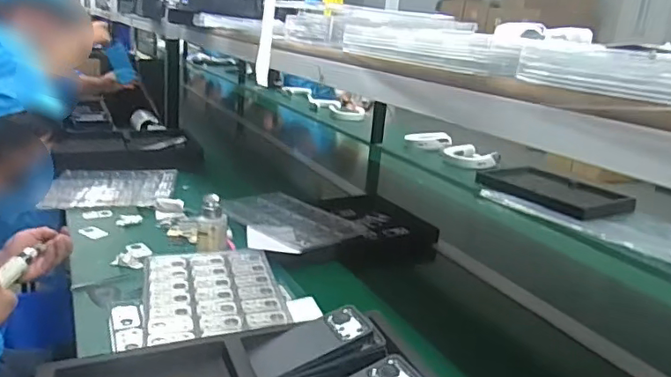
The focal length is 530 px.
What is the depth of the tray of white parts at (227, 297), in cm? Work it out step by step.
Edge pixels: (143, 323), (286, 299)
Real span ~ 25.7 cm
Span in pixels = sqrt((286 - 143)**2 + (323 - 299)**2) = 145 px
Distance from the camera = focal length * real span / span in pixels = 530 * 25.7 / 145 = 93.9 cm
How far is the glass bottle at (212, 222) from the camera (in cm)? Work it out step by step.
Edge pixels: (211, 193), (212, 251)
Real span ~ 12.4 cm
Span in pixels = sqrt((212 - 211)**2 + (251 - 193)**2) = 58 px
Distance from the camera = focal length * real span / span in pixels = 530 * 12.4 / 58 = 113.3 cm
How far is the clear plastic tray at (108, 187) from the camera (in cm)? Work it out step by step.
Edge pixels: (48, 190), (174, 189)
Real span ~ 35.2 cm
Span in pixels = sqrt((174 - 48)**2 + (190 - 189)**2) = 126 px
Distance from the camera = focal length * real span / span in pixels = 530 * 35.2 / 126 = 148.1 cm
